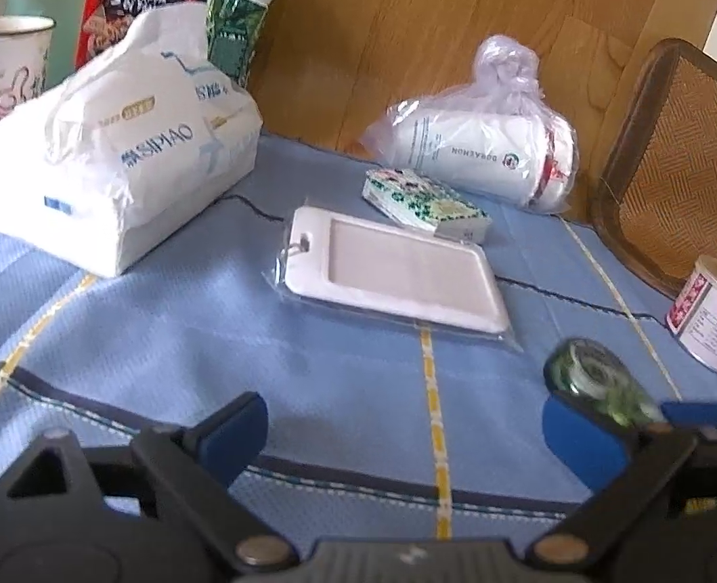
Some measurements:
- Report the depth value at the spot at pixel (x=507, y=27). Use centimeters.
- The depth is 41.7 centimeters.
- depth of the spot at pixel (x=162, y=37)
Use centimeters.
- Depth: 20.6 centimeters.
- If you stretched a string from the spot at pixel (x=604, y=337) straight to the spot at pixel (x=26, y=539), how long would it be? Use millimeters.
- About 287 millimeters, straight-line.
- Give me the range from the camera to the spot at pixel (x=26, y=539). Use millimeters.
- The spot at pixel (x=26, y=539) sits about 52 millimeters away.
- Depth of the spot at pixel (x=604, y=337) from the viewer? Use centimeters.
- About 26.7 centimeters.
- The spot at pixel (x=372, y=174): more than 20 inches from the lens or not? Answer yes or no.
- No
